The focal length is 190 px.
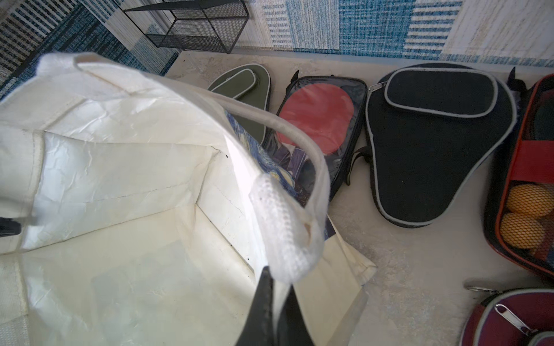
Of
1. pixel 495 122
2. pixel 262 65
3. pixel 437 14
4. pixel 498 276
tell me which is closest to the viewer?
pixel 498 276

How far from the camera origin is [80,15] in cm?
55.0

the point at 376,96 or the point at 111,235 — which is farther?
the point at 376,96

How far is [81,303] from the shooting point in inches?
9.34

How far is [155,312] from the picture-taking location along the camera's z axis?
0.252 meters

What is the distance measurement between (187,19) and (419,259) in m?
0.818

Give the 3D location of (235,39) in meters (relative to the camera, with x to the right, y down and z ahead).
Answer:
(-0.101, -0.321, 0.507)

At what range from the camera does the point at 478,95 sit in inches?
11.68

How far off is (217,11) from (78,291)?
63.7 cm

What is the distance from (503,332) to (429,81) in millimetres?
328

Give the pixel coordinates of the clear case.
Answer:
[314, 116]

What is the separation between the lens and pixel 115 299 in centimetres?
25.4

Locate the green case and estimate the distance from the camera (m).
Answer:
[237, 86], 0.526 m

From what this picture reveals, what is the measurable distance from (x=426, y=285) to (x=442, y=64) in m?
0.348

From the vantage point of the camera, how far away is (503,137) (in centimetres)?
27.3

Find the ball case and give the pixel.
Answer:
(525, 186)

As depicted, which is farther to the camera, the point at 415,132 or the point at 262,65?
the point at 262,65

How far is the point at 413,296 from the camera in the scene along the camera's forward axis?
0.883 feet

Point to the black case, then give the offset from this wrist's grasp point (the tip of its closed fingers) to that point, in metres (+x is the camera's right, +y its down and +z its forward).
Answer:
(435,144), offset (0.250, -0.090, 0.206)

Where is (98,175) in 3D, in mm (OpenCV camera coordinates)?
(-198, 5, 220)

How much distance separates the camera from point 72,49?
0.556 meters
